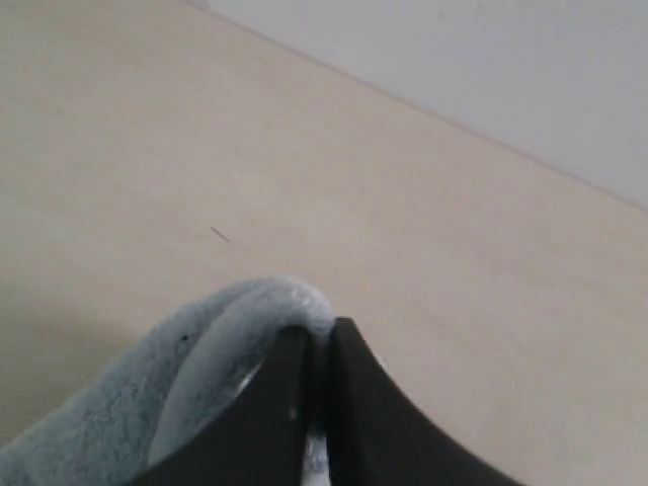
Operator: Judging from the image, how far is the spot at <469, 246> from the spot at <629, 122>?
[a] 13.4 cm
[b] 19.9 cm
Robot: [b] 19.9 cm
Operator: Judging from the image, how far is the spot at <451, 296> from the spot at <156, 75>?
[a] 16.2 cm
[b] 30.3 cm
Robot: [b] 30.3 cm
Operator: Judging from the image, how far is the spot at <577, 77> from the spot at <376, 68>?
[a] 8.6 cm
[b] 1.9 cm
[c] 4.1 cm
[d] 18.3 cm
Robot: [d] 18.3 cm
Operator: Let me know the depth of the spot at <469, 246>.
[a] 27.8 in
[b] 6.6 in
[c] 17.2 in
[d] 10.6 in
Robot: [c] 17.2 in
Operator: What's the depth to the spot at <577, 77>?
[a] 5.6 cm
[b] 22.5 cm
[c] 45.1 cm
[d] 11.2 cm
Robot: [c] 45.1 cm
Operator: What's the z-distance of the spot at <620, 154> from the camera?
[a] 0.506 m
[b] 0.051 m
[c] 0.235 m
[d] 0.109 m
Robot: [a] 0.506 m
